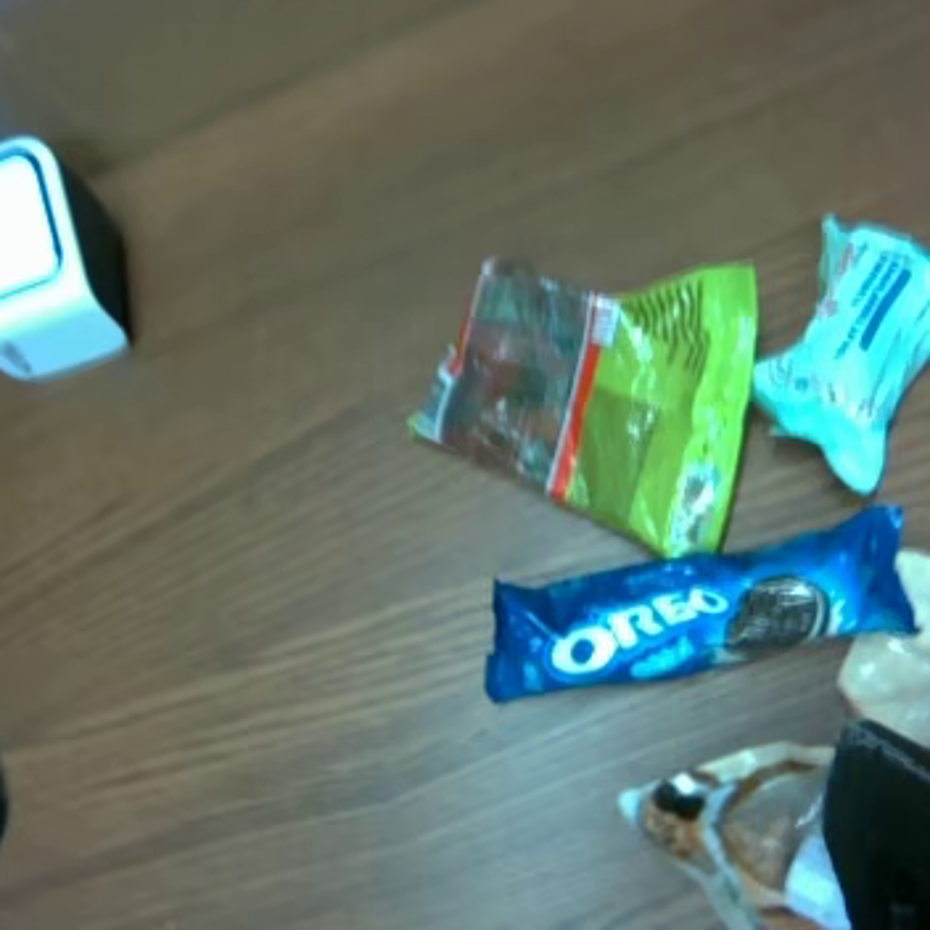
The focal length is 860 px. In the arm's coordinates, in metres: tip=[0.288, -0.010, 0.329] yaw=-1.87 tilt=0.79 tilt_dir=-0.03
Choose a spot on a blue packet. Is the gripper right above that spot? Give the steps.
Blue packet: at (667, 616)
Where the gripper would land: (599, 750)
Error right in the picture: about 0.035 m
Error up in the picture: about 0.057 m
Picture right, in the arm's axes = (cos(yaw), sin(yaw)) = (cos(-1.87), sin(-1.87)) = (-0.295, -0.956)
Picture up, in the arm's axes = (-sin(yaw), cos(yaw)) = (0.956, -0.295)
Move = error right * picture right + error up * picture up = 0.035 * (-0.295, -0.956) + 0.057 * (0.956, -0.295) = (0.044, -0.050) m
Goal = tip + move = (0.288, -0.010) + (0.044, -0.050) = (0.332, -0.060) m
Length of the move = sqrt(0.044^2 + (-0.050)^2) = 0.067 m
Lined up (within 0.02 m)? 0.067 >= 0.02, so no
